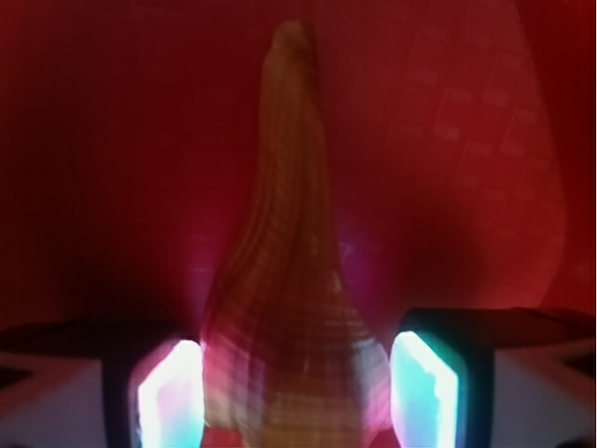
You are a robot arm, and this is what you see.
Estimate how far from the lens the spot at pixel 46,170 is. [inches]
about 2.6 inches
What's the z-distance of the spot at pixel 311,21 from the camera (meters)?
about 0.063 meters
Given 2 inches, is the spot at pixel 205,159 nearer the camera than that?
nope
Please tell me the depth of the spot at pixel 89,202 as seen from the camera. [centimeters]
about 7.1 centimeters
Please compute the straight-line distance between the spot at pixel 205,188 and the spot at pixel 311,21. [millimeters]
about 43 millimeters
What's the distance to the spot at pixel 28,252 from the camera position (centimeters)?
about 7.0 centimeters
